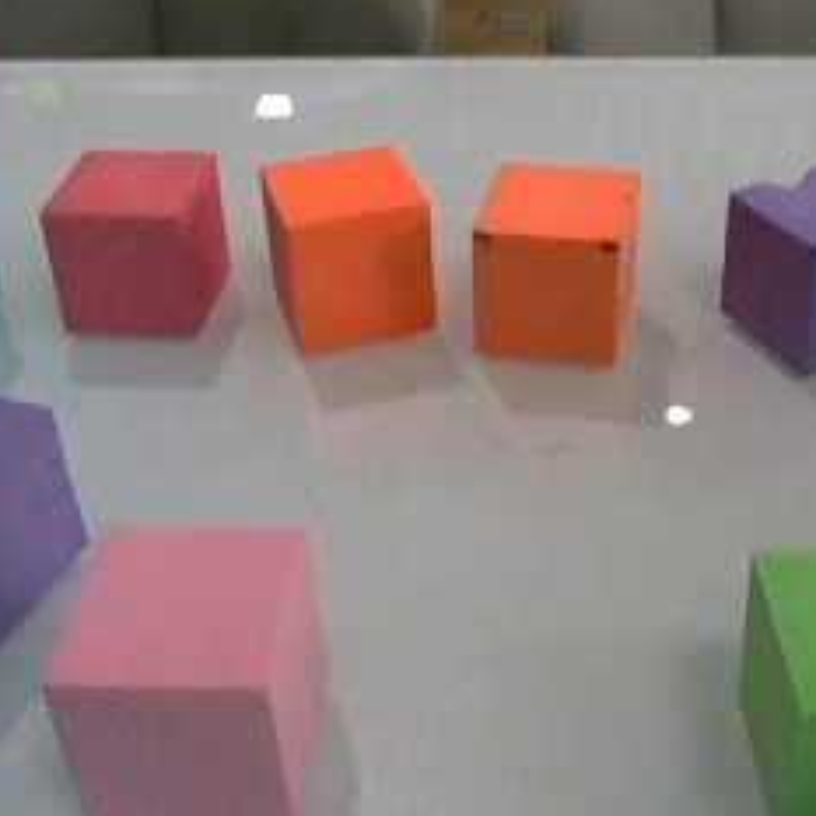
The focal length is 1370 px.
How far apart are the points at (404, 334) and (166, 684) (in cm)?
26.8
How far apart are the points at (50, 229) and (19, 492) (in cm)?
16.9
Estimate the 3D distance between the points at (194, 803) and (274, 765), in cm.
2.7
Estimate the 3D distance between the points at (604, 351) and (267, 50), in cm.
55.6
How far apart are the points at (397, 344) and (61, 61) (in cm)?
56.3
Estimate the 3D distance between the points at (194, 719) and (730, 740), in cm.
16.3
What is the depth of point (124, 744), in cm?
36.1
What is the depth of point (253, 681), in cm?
35.3
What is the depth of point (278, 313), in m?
0.607
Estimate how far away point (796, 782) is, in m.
0.360
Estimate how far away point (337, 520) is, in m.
0.501
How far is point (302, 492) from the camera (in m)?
0.520
